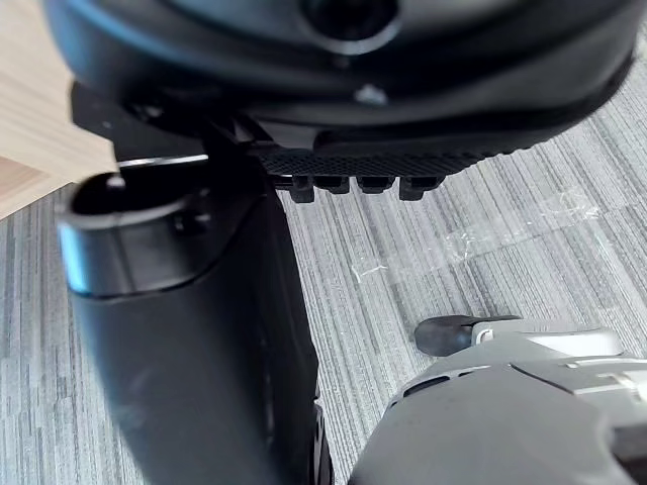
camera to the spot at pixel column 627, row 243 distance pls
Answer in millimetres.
Roughly 493 millimetres from the viewpoint.
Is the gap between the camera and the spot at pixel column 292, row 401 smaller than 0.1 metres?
yes
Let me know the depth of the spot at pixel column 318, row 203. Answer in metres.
That's 0.674 metres.
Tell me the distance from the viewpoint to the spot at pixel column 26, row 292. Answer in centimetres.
Around 86.9 centimetres.
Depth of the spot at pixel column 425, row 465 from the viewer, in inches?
Close to 3.6 inches.
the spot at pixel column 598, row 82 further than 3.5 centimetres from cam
yes
